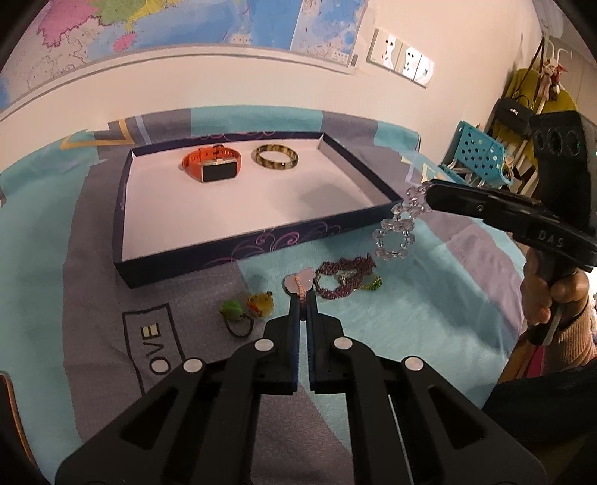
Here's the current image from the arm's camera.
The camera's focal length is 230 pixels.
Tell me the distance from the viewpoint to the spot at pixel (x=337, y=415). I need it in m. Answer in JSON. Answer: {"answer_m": 0.116}
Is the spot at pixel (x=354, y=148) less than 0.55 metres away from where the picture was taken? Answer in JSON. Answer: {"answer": true}
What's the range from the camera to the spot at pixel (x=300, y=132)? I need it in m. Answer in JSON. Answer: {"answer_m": 0.330}
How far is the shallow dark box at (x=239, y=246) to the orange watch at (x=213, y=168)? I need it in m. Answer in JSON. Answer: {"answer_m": 0.115}
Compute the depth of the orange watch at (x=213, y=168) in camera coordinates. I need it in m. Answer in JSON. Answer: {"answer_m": 0.230}
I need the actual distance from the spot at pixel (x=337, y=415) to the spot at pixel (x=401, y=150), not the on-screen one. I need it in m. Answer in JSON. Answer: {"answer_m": 0.554}
